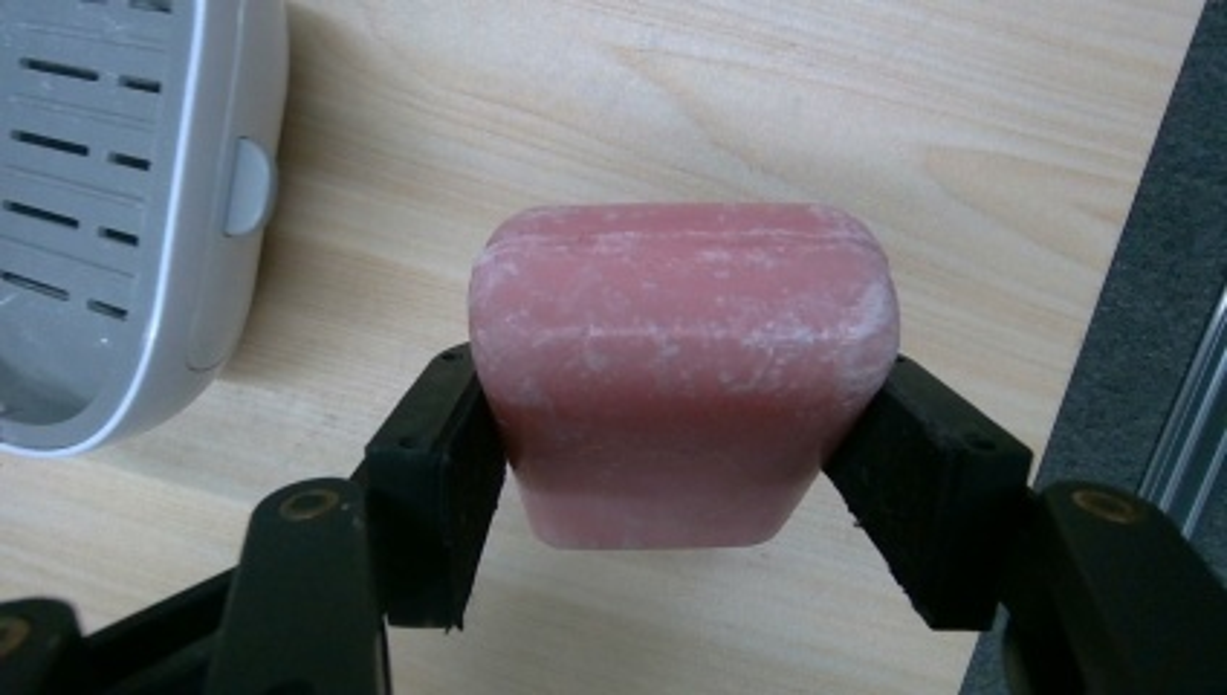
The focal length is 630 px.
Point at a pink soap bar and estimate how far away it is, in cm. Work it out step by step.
Position in the image: (684, 325)
Endpoints: (478, 376), (884, 376)
Apparent size = 884 - 478 = 406 px
True size: about 5.0 cm
Depth = focal length * true size / apparent size = 630 * 5.0 / 406 = 7.8 cm
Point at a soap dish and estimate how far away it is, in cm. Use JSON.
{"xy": [143, 79], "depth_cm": 13.3}
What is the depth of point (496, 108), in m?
0.17
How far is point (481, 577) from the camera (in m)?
0.18
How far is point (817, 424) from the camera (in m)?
0.08
